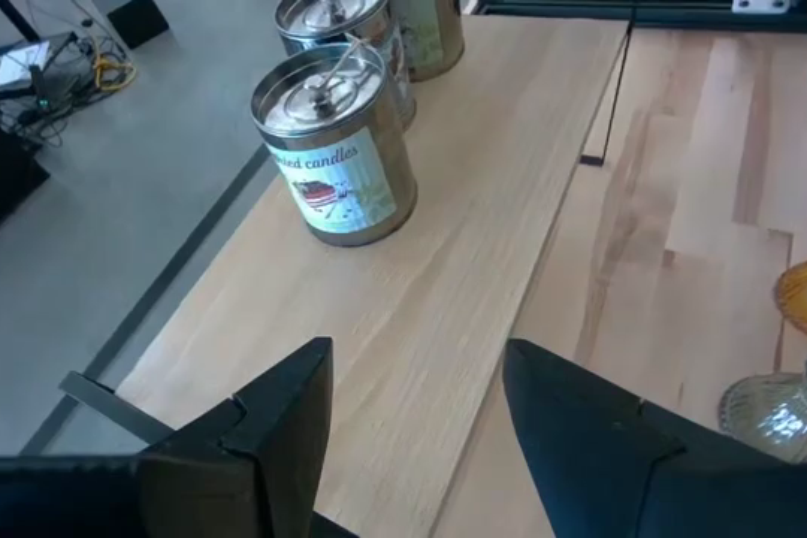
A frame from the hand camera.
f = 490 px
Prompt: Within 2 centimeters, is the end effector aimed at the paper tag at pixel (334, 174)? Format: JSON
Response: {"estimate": false}

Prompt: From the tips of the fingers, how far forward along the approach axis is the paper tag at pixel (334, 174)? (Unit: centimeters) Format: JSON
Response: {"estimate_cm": 16.3}

